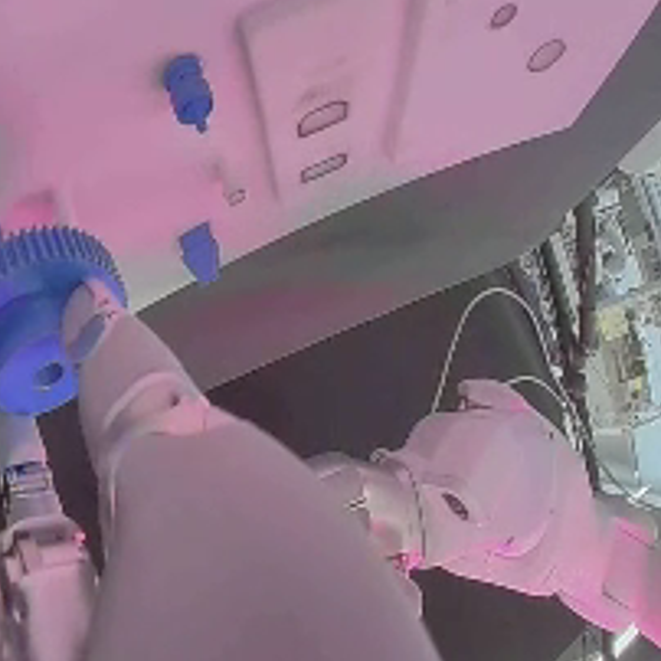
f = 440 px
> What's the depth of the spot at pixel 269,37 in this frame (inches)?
around 5.8 inches
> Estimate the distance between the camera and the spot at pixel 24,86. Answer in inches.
around 4.4 inches
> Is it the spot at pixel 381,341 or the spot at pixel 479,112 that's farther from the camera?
the spot at pixel 381,341
